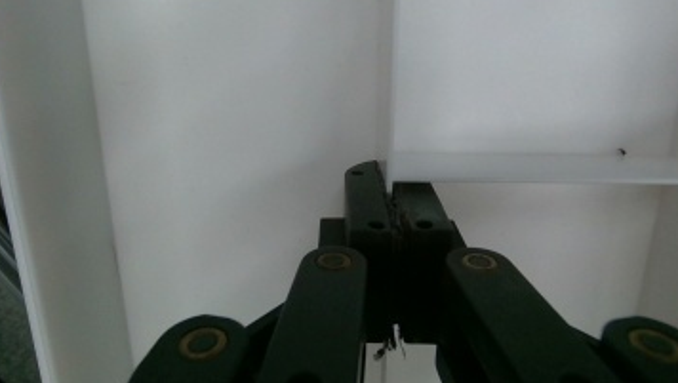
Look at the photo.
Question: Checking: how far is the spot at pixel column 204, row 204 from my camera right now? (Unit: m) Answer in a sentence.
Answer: The camera is separated from the spot at pixel column 204, row 204 by 0.18 m.

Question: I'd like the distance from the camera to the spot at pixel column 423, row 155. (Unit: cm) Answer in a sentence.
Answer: From the lens, the spot at pixel column 423, row 155 is about 17 cm away.

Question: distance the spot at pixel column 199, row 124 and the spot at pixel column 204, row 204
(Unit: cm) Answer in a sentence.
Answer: The spot at pixel column 199, row 124 and the spot at pixel column 204, row 204 are 4 cm apart.

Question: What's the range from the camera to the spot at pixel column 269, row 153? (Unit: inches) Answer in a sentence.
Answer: The distance from the camera to the spot at pixel column 269, row 153 is 7 in.

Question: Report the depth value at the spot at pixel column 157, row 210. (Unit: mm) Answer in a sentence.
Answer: The distance between the lens and the spot at pixel column 157, row 210 is 186 mm.

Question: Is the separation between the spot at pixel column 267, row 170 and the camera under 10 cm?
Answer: no

